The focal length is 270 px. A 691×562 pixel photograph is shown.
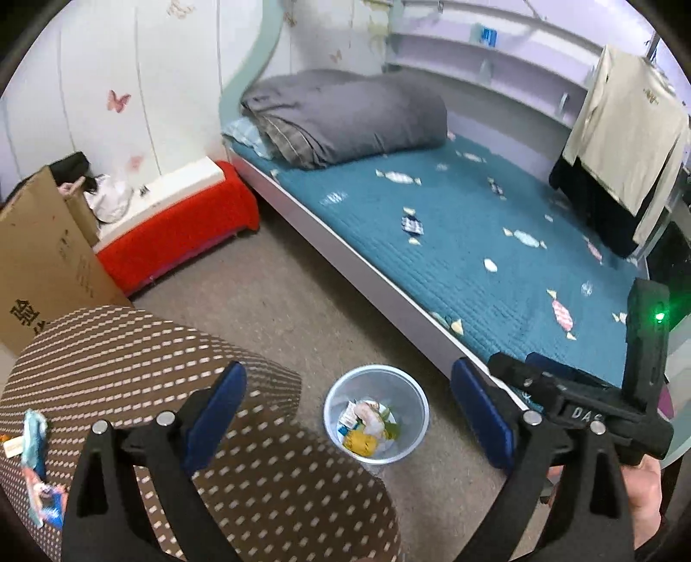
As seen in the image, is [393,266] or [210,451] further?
[393,266]

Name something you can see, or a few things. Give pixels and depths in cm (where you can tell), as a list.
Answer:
- bed (454, 225): 73.9 cm
- pale wall (143, 78)

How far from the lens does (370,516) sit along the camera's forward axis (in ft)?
0.39

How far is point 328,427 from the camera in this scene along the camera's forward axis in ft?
1.77

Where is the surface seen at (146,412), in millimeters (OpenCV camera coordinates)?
(-151, 93, 140)

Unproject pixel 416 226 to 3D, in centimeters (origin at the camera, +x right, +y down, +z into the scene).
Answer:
(19.5, -17.6, 72.4)

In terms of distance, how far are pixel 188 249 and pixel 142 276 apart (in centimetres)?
26.2

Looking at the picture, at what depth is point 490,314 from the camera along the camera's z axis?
21.13 inches

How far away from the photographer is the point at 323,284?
3.676ft

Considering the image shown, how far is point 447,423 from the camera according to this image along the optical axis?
2.537 feet

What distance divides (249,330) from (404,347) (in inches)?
23.31

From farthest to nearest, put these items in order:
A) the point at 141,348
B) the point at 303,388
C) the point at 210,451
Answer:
the point at 303,388 → the point at 141,348 → the point at 210,451

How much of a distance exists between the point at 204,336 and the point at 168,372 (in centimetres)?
4.5

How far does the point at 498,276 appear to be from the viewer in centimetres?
61.1

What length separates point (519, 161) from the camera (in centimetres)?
112.4

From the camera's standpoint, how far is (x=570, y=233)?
2.595 ft

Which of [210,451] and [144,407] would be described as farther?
[144,407]

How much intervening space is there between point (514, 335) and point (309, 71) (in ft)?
4.92
